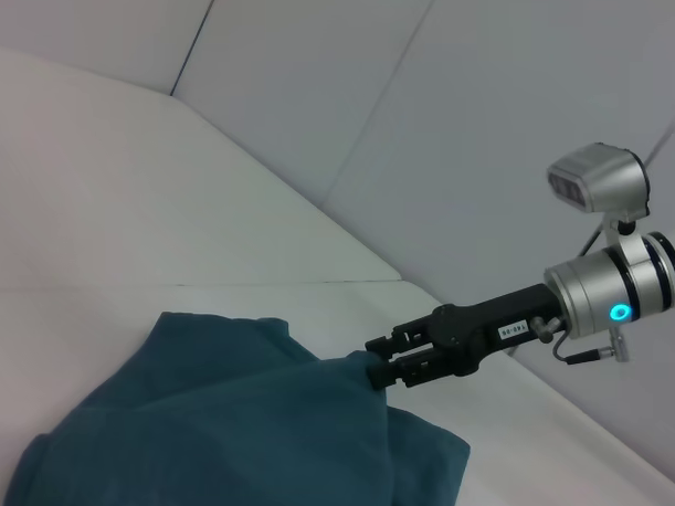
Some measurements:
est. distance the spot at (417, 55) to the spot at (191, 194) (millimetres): 388
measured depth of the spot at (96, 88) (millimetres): 1019
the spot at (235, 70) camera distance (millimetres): 1155
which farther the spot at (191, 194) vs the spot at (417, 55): spot at (417, 55)
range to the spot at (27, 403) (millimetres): 374
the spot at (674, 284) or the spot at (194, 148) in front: spot at (674, 284)
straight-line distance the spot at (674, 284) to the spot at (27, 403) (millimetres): 432
